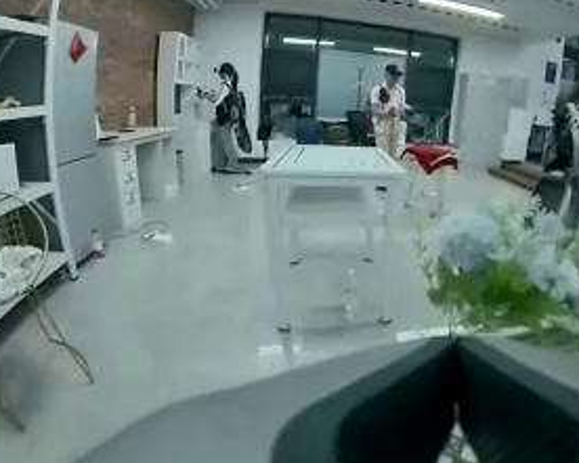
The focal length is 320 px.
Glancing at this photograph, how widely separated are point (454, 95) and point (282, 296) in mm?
4610

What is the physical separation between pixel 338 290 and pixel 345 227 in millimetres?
890

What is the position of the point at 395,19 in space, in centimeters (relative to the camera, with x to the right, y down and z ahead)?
(133.6, -324.3, 403.6)

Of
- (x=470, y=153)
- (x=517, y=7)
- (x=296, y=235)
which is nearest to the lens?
(x=296, y=235)

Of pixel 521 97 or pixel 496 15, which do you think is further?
pixel 521 97

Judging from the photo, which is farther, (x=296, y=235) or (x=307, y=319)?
(x=296, y=235)

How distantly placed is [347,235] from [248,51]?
12.351ft

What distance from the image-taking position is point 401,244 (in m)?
2.429

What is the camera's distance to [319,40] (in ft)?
14.924

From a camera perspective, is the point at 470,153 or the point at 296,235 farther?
the point at 470,153

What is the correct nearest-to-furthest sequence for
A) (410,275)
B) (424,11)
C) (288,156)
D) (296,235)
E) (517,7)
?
(288,156)
(410,275)
(296,235)
(517,7)
(424,11)

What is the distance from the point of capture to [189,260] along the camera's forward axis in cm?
247.7

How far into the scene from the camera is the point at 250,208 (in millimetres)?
3456

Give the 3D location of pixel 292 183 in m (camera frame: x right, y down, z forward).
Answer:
(0.008, -0.193, 1.338)

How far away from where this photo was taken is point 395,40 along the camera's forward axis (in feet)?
14.002

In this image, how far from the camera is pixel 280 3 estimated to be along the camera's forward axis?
4360 millimetres

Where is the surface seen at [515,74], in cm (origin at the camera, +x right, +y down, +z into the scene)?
(352.7, -266.3, 387.8)

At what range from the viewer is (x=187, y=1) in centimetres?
439.1

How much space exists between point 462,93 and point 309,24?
272.7cm

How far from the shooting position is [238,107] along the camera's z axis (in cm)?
479.7

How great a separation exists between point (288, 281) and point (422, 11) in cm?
448.2

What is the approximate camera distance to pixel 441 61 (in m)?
4.230

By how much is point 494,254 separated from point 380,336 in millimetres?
1447
